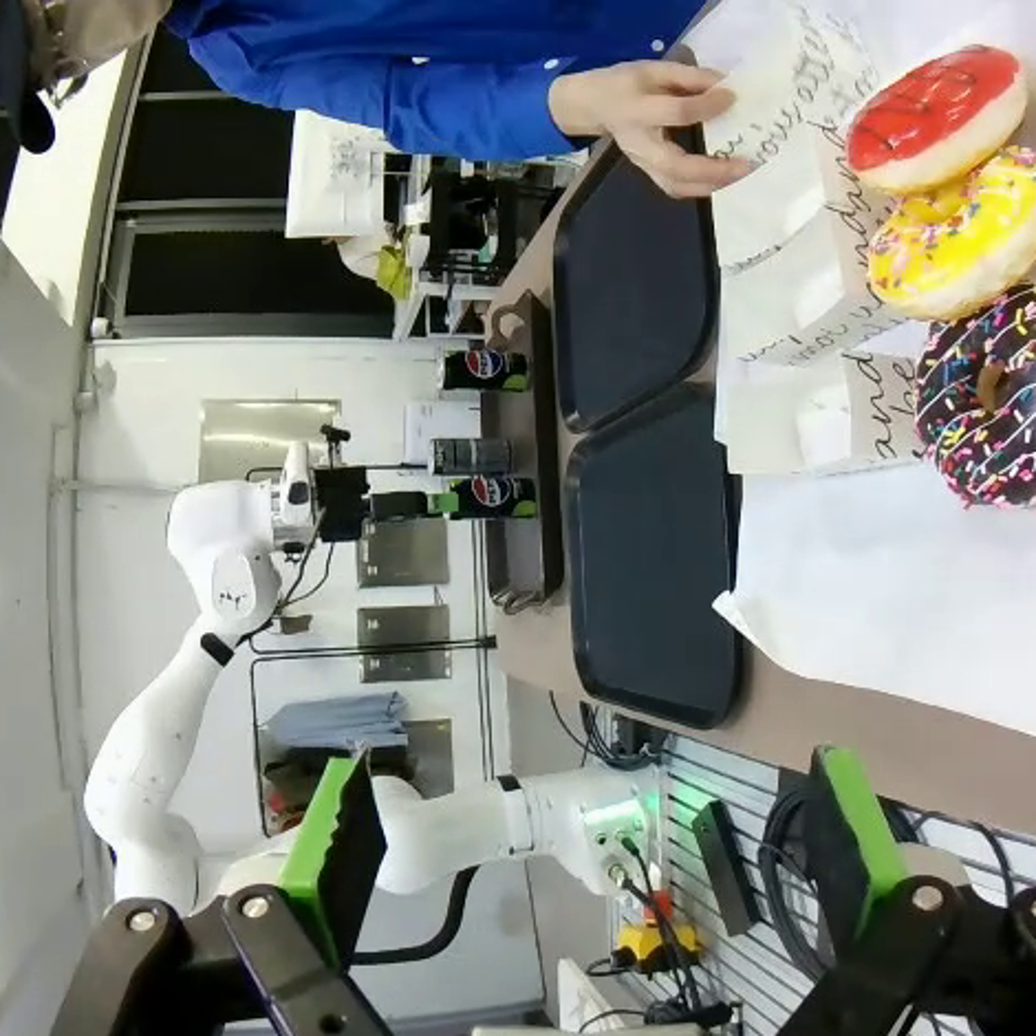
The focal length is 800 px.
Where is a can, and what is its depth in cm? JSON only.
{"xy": [479, 369], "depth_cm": 99.3}
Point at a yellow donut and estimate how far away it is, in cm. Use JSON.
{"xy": [955, 243], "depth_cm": 25.6}
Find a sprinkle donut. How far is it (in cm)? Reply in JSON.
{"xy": [1015, 380], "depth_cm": 26.2}
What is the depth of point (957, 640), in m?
0.333
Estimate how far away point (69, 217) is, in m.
3.157
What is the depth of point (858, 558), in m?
0.397
